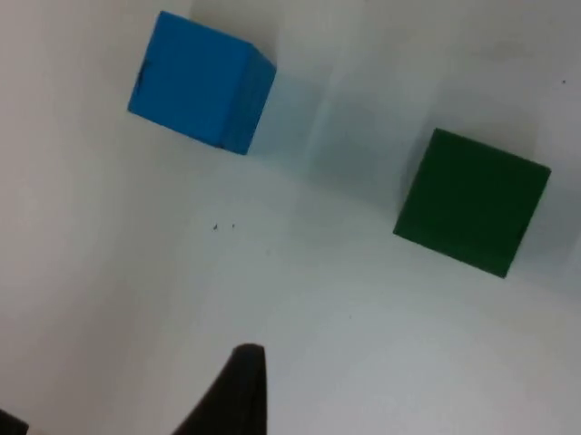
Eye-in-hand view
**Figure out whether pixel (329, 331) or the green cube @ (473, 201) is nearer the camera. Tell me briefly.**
The green cube @ (473, 201), by the look of it.

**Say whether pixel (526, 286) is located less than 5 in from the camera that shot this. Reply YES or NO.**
NO.

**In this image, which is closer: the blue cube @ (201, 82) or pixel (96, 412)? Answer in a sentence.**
The blue cube @ (201, 82) is nearer.

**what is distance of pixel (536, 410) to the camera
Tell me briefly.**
Approximately 10.8 in.

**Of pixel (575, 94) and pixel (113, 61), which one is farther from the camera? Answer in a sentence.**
Pixel (113, 61) is deeper.

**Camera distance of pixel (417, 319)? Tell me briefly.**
11.3 in from the camera.

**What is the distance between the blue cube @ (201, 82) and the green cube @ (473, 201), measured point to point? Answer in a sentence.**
I'd say 5.2 in.

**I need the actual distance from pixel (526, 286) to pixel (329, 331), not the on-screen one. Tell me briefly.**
Estimated: 4.0 in.

